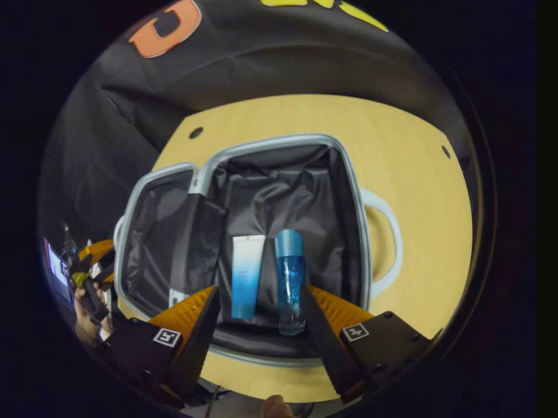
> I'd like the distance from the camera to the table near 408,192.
31.5 centimeters.
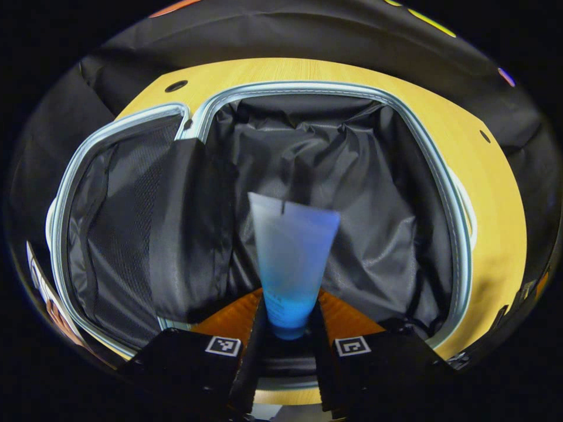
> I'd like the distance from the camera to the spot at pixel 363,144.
18.8 centimeters.
